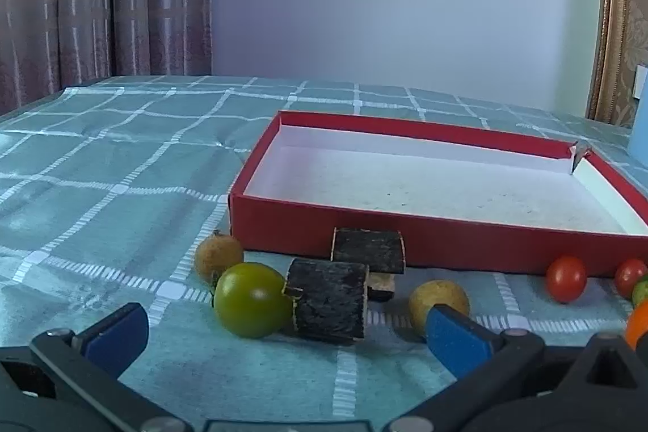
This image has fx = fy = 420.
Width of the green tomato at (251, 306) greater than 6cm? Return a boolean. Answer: False
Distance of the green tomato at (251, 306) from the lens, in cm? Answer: 16.4
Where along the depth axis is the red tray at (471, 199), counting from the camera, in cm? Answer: 30.4
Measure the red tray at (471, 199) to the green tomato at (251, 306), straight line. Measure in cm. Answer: 21.4
